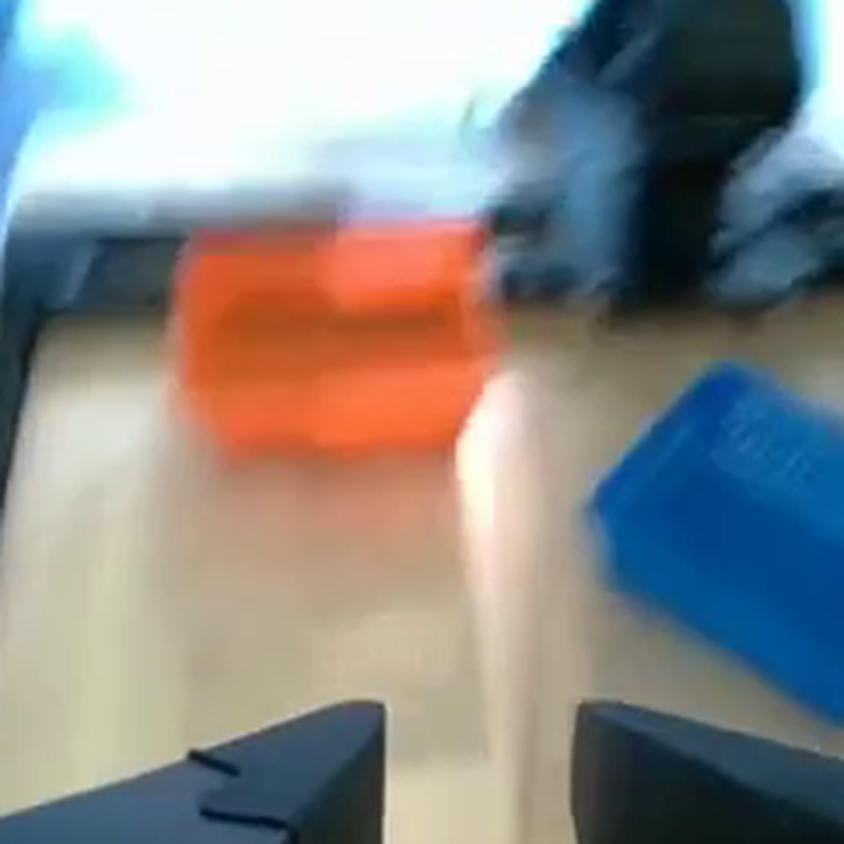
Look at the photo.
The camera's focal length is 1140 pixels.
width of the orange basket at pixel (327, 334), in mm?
My estimate is 164 millimetres.
